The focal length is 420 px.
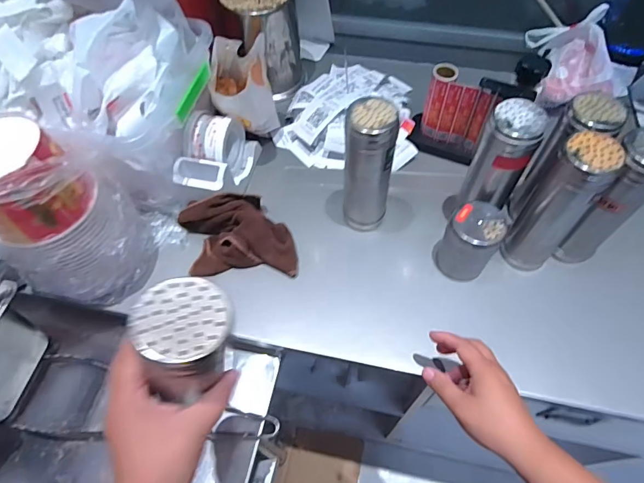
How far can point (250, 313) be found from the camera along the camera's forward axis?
0.585 meters

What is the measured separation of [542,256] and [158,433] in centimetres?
51.4

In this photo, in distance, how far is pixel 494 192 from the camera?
543 millimetres

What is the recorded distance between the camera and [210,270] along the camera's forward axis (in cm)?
58.9

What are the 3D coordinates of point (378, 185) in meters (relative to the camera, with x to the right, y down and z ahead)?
(0.074, -0.074, 0.552)

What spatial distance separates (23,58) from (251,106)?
11.36 inches

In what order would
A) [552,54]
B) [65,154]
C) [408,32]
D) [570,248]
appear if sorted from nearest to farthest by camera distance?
[65,154] < [570,248] < [552,54] < [408,32]

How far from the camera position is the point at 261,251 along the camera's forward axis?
1.928 ft

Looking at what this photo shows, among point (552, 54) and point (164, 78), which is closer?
point (164, 78)

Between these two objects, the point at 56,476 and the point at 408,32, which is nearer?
the point at 56,476

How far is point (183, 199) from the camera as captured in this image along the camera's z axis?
2.092 ft

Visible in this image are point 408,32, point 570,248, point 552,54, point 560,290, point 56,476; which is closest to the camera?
point 56,476

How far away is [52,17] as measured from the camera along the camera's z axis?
516mm

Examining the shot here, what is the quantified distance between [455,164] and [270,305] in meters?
0.382

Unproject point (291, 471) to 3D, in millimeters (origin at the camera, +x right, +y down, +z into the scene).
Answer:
(-88, 658, 1200)

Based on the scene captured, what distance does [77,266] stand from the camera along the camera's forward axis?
515mm

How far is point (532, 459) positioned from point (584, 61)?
26.13 inches

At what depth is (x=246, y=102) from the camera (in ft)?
1.996

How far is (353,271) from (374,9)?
0.644 meters

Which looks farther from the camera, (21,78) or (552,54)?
(552,54)

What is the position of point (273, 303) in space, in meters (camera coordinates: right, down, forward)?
(-0.069, 0.088, 0.601)

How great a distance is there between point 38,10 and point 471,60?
0.727m

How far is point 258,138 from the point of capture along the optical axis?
71.9cm
